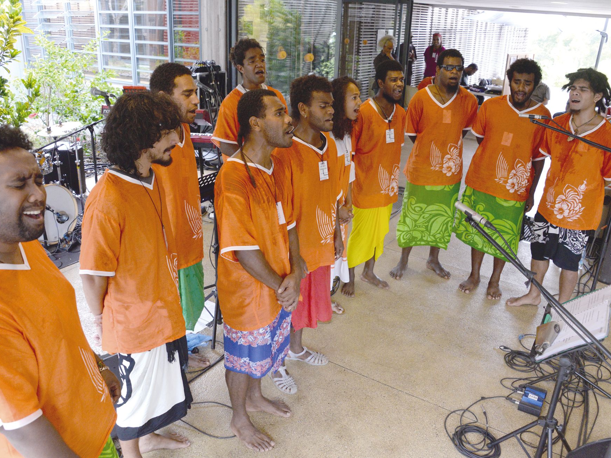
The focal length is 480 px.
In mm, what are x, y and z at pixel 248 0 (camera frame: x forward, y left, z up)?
(6636, 789, 3149)

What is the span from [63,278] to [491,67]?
59.8 ft

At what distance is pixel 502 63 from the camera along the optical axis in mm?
18050

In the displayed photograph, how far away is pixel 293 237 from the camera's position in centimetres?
222

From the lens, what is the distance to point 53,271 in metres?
1.26

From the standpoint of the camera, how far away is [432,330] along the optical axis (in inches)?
128

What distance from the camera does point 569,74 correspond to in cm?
305

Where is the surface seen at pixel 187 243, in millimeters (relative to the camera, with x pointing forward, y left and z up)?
(2353, 578, -69)

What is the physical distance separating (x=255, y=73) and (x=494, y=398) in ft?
7.98

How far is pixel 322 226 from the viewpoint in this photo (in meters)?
2.56

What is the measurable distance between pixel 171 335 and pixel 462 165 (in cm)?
279

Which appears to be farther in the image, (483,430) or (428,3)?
(428,3)

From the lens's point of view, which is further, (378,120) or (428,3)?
(428,3)

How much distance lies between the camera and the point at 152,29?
23.0 ft

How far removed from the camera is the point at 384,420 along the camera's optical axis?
2447 mm

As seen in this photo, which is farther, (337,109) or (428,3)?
(428,3)

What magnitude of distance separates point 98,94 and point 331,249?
3422 millimetres

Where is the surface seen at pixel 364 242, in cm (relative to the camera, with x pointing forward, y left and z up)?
(357, -44, -10)

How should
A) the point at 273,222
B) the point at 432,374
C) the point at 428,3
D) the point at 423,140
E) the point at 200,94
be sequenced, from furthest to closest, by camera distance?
the point at 428,3 > the point at 200,94 > the point at 423,140 > the point at 432,374 > the point at 273,222

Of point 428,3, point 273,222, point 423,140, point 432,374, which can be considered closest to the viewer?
point 273,222

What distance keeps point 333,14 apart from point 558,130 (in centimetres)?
456

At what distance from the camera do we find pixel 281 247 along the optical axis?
2061mm

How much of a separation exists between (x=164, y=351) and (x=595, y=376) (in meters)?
2.55
